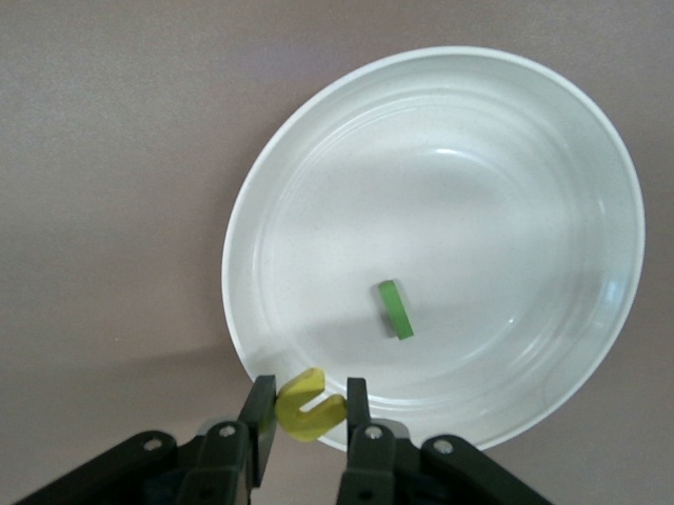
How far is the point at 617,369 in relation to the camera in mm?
240

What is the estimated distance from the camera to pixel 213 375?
21.6 cm

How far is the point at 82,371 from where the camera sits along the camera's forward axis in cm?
20.8

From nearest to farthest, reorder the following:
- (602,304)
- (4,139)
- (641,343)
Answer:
(4,139)
(602,304)
(641,343)

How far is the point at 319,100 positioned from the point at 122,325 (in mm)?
146

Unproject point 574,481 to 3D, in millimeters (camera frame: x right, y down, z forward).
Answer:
(151, 147, 260)

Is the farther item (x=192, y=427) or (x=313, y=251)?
(x=192, y=427)

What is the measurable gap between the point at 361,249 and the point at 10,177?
0.533 ft

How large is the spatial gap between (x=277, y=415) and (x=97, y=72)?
16.1 cm

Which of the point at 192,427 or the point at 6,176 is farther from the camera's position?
the point at 192,427

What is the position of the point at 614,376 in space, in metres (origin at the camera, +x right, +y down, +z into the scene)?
(0.164, 0.073, 0.241)

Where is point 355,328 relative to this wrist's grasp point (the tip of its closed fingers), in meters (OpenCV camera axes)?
(0.019, -0.021, 0.047)

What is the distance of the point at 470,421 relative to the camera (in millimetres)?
223

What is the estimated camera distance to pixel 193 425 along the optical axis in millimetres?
223

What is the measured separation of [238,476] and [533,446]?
223 millimetres

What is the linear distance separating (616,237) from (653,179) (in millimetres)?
45

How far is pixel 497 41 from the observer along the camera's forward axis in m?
0.186

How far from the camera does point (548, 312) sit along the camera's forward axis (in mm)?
216

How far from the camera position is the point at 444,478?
100 mm

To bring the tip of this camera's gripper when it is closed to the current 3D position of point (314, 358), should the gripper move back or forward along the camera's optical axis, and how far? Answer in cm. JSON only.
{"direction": "forward", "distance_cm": 4.7}

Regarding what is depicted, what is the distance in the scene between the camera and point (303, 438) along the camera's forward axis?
0.493 ft

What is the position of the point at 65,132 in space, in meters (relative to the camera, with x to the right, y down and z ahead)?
(-0.120, -0.054, 0.177)

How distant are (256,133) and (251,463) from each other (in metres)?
0.135

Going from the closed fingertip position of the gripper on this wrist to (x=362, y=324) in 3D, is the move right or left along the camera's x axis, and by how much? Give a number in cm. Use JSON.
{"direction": "right", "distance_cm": 2.3}

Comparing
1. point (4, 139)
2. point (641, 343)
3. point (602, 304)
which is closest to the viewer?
point (4, 139)

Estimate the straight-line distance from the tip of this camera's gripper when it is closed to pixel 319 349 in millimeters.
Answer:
48
